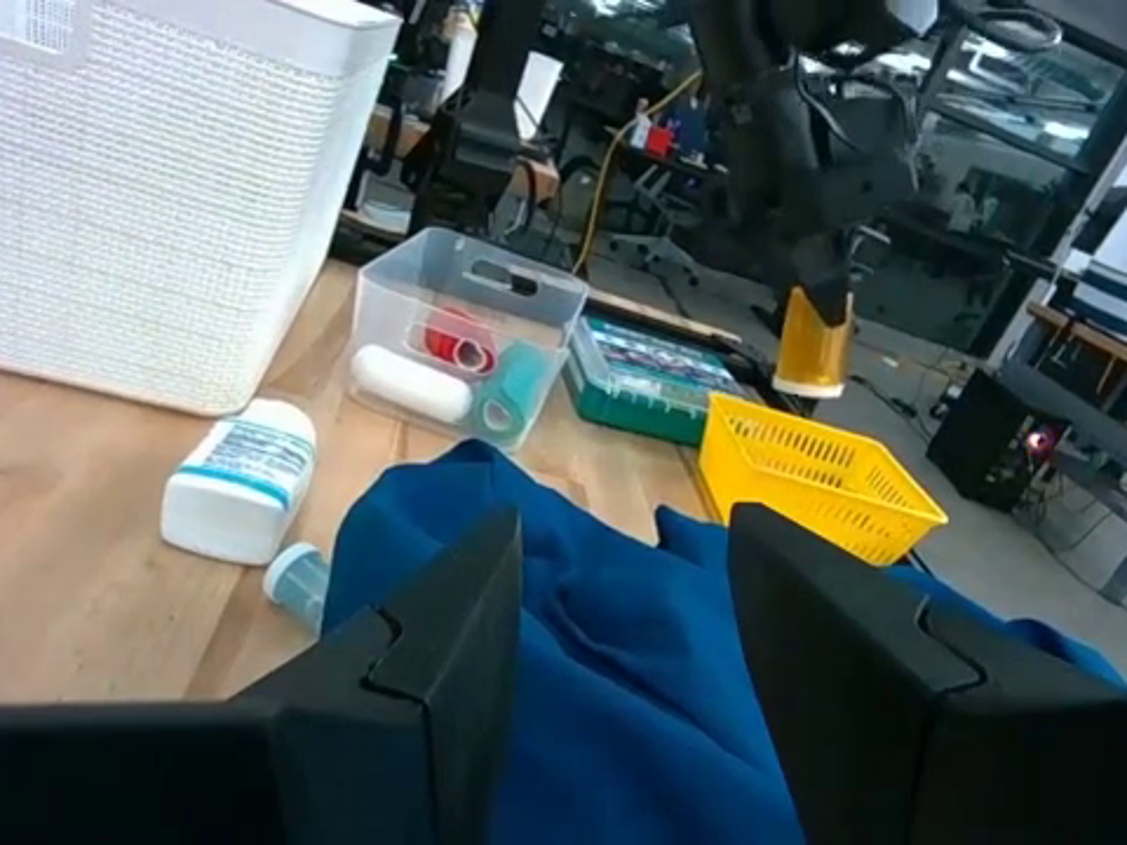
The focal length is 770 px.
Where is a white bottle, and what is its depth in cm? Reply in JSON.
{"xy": [235, 489], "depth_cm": 31.3}
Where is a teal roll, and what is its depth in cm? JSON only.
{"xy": [508, 397], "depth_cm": 48.5}
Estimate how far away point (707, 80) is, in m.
0.442
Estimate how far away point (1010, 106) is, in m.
4.595
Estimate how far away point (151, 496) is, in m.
0.347
